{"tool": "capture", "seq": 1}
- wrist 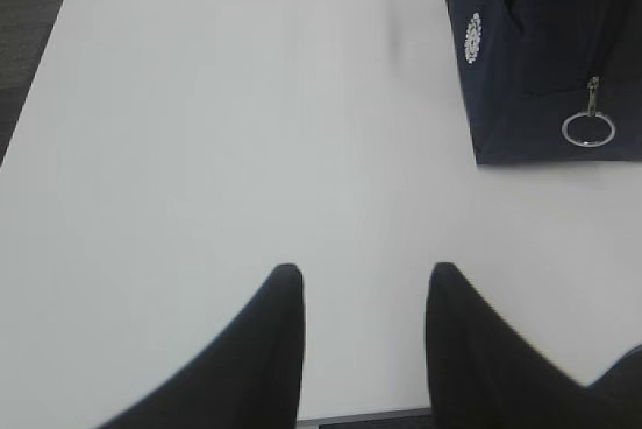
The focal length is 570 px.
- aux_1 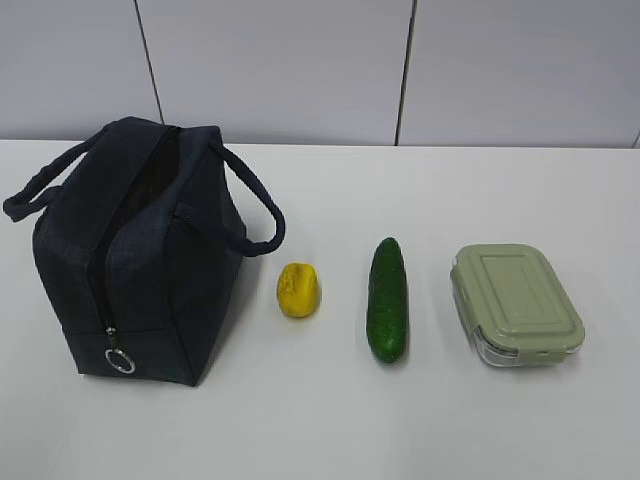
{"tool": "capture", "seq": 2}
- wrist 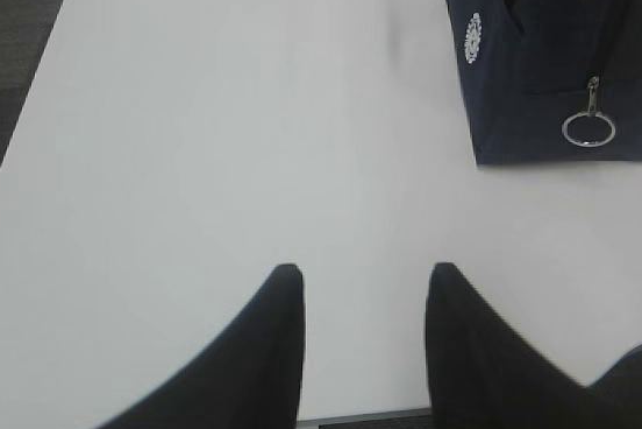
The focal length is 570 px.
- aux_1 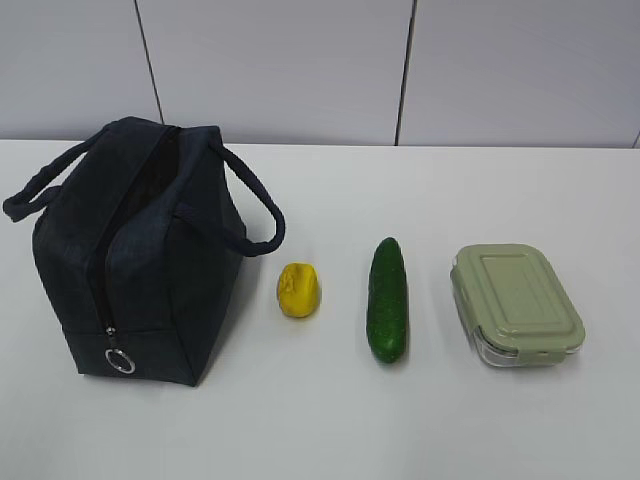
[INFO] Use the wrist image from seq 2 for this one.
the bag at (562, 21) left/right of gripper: Right
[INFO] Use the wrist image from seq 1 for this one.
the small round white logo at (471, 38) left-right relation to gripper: Right
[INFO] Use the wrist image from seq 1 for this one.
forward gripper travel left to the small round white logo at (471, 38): 27 cm
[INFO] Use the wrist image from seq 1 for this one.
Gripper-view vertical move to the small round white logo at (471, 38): Up
